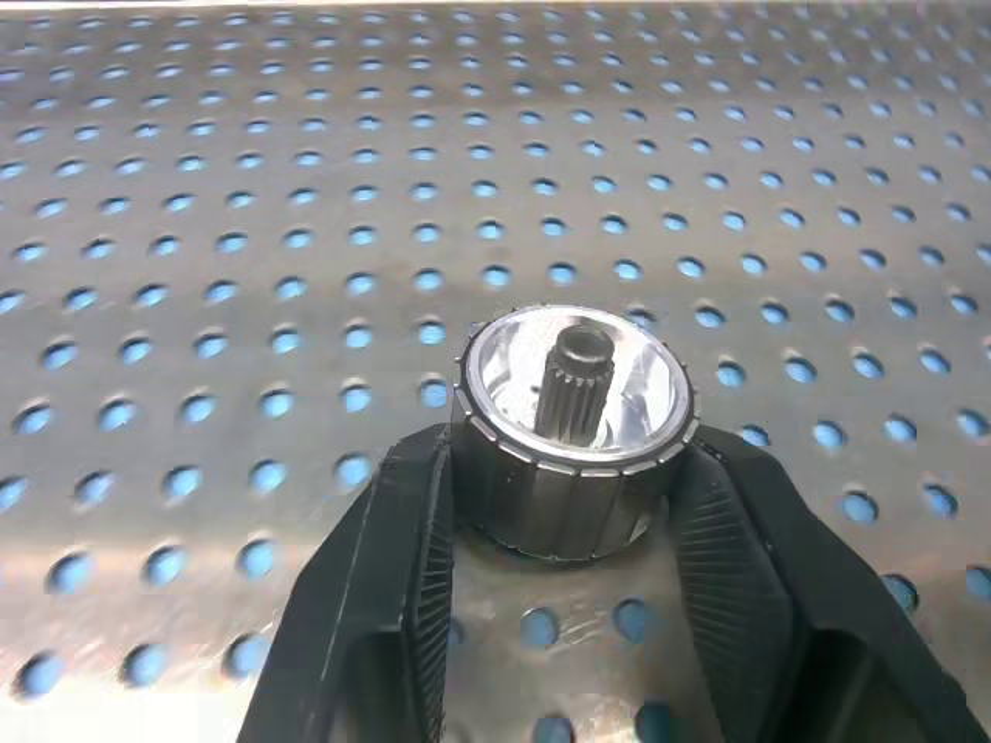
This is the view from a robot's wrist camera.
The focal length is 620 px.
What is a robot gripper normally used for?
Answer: It is used for grasping and moving objects.
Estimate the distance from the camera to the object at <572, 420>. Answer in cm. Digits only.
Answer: 8.5
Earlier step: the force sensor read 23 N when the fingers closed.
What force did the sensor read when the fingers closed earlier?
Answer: The sensor read 23 N.
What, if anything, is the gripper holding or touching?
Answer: It has a round, dark-sided part with a shiny inside between its fingers.
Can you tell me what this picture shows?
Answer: Two black ribbed gripper fingers are on either side of a round, dark-rimmed part with a shiny inside and a toothed post in its middle, above a metal sheet full of holes.
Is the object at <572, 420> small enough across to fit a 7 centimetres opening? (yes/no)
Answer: yes
